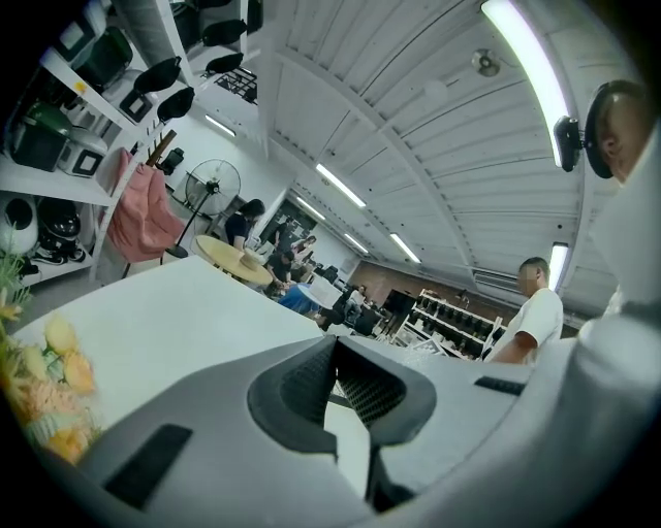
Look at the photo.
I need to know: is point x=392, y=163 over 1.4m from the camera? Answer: Yes
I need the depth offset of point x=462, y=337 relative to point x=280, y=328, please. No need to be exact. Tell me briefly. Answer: Roughly 2.0m.
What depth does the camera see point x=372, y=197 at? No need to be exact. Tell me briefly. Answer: Close to 3.3m.
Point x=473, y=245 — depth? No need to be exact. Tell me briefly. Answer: 2.4m or so.
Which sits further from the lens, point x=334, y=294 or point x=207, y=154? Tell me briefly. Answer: Point x=207, y=154.
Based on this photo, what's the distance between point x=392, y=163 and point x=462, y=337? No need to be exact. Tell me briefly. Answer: Just about 3.5m.
